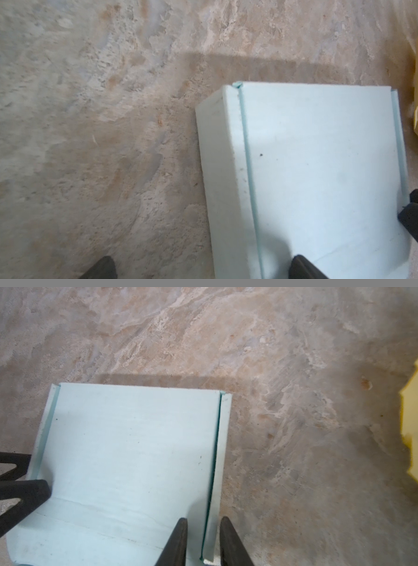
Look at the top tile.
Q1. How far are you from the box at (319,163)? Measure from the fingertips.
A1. Distance is 0.08 metres.

